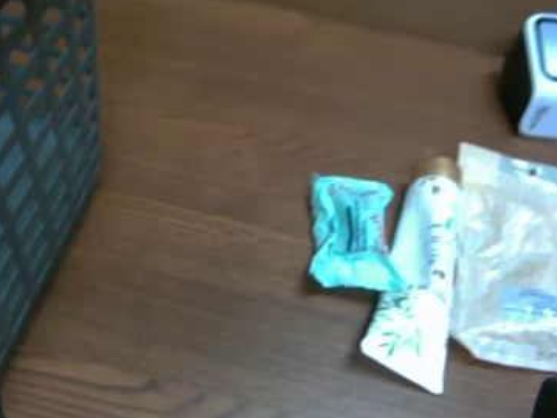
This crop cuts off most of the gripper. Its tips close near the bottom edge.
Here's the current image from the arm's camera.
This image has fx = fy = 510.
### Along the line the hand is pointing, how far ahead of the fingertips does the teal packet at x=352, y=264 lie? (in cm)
~29.2 centimetres

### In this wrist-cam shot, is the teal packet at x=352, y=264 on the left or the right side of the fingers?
right

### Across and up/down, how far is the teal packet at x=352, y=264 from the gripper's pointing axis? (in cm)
right: 7.6 centimetres; down: 13.9 centimetres

